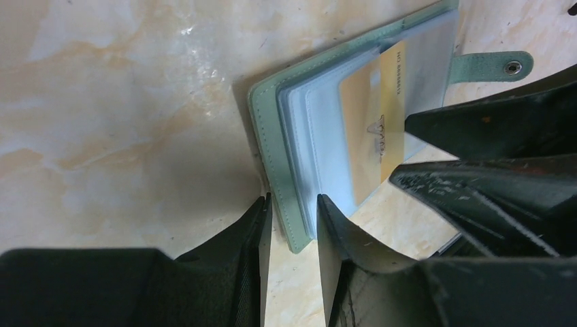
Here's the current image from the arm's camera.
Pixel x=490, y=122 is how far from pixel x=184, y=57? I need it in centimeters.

approx. 17 cm

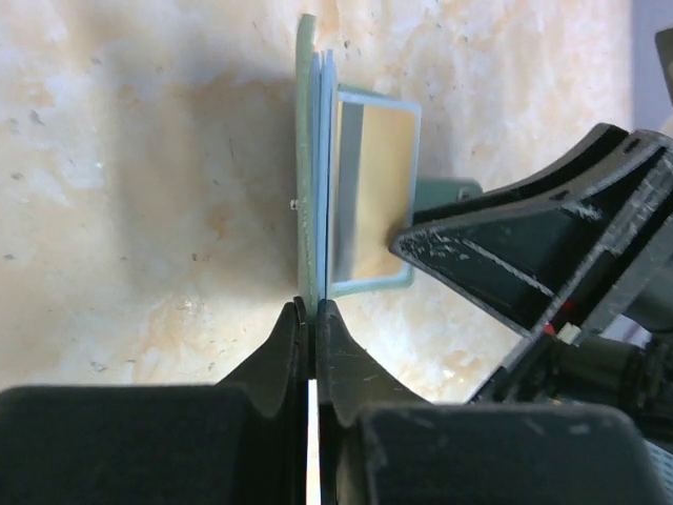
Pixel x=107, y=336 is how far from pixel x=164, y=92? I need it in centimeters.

approx. 9 cm

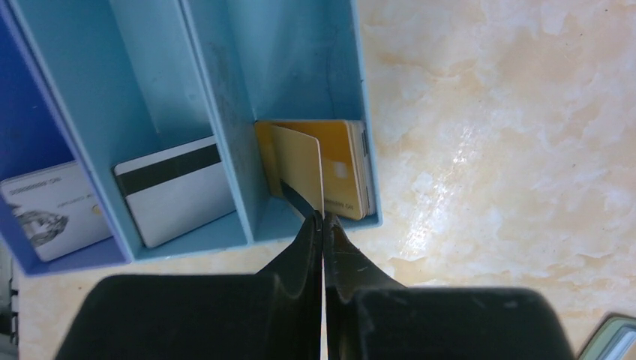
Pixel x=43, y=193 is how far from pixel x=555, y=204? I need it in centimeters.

approx. 36 cm

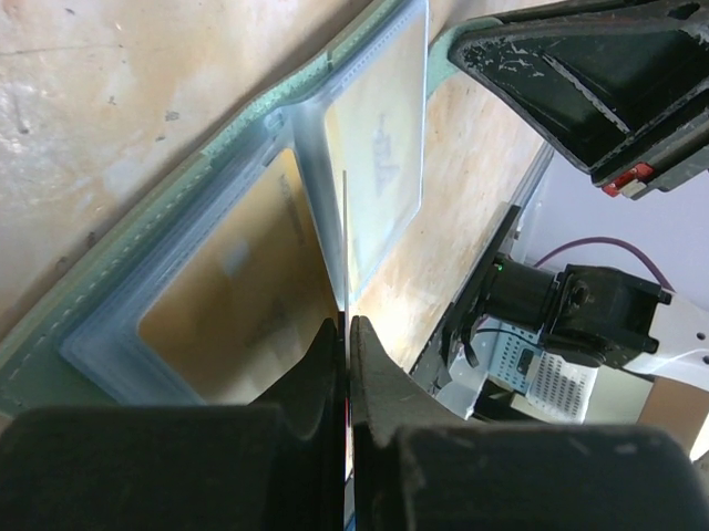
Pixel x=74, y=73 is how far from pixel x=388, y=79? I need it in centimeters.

approx. 9 cm

